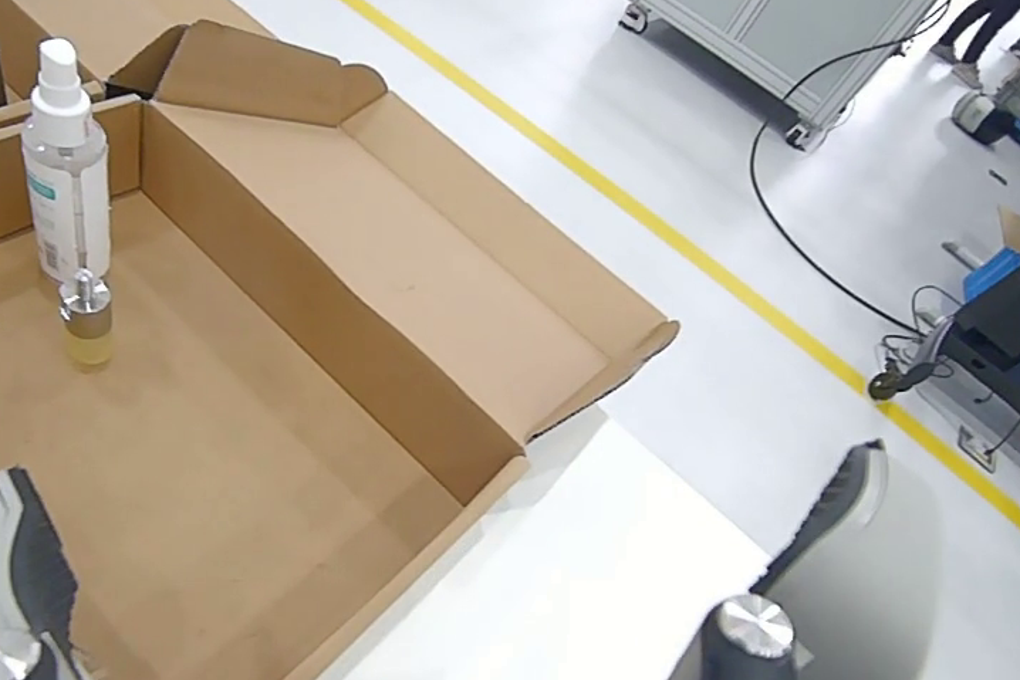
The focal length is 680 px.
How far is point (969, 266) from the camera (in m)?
2.53
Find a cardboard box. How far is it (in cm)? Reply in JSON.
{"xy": [348, 335], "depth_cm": 40.4}
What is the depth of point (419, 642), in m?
0.35
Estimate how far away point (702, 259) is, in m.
1.87
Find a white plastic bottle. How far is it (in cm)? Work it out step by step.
Position in the image: (64, 142)
Edges: (25, 162), (106, 159)
Apparent size = sqrt((106 - 25)**2 + (162 - 159)**2) = 81 px
Real size ~ 4.0 cm
Depth = focal length * real size / apparent size = 680 * 4.0 / 81 = 33.6 cm
